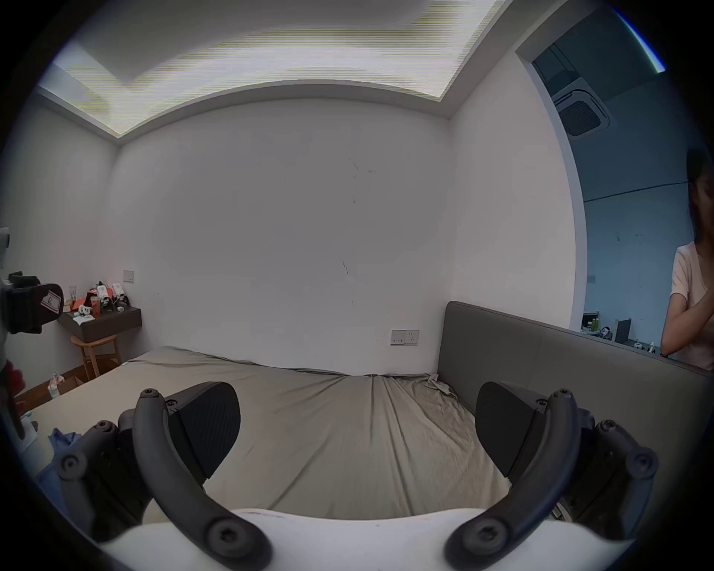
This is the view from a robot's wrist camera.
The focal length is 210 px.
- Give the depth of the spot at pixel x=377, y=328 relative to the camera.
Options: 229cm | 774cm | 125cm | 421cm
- 125cm
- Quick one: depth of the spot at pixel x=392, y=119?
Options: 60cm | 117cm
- 117cm
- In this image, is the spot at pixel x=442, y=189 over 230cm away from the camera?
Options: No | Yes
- No
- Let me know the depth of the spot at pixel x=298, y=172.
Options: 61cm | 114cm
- 114cm
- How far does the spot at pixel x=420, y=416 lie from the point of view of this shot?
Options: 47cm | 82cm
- 82cm
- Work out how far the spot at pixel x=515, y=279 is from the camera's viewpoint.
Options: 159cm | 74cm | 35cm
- 74cm
